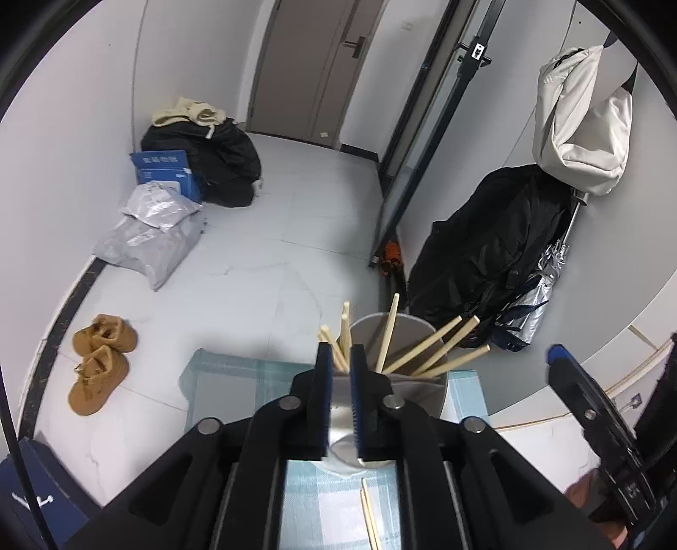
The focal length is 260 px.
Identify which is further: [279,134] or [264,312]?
[279,134]

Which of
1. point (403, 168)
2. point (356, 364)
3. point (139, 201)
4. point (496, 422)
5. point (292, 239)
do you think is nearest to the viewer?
point (356, 364)

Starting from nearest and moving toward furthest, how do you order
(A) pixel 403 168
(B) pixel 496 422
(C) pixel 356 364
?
(C) pixel 356 364 < (B) pixel 496 422 < (A) pixel 403 168

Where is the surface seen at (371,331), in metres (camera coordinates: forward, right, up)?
(0.201, 0.026, -0.034)

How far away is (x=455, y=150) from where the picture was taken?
78.7 centimetres

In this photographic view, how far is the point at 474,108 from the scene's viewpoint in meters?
0.66

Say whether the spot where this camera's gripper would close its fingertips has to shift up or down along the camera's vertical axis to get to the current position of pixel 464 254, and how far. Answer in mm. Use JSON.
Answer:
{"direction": "up", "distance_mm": 96}

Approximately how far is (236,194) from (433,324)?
1.03m

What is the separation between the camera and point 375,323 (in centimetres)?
19.9

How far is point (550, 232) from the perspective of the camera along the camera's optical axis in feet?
1.06

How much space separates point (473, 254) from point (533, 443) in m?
0.76

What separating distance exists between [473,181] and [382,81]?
1629 mm

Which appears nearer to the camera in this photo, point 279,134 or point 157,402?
point 157,402

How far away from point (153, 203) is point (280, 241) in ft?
1.91

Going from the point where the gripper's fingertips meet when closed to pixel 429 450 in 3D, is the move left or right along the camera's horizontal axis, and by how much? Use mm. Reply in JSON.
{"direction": "right", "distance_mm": 24}

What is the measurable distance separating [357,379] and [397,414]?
24 mm

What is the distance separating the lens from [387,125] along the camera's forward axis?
1910 millimetres

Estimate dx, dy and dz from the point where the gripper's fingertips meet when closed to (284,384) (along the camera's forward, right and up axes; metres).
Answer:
(0.181, -0.067, -0.087)

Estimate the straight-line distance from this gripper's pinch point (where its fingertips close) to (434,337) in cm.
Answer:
10.7

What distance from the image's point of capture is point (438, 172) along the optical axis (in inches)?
35.66

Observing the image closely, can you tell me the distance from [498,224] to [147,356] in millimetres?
939

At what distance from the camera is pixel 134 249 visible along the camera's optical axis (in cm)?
70.8

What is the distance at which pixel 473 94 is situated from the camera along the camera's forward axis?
0.65 m

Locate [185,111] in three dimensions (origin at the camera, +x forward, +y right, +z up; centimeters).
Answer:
(78.4, -66.0, 76.5)

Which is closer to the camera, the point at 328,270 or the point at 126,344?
the point at 126,344

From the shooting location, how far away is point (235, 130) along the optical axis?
2.985 ft

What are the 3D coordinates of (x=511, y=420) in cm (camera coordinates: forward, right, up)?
(43.3, 39.0, -29.7)
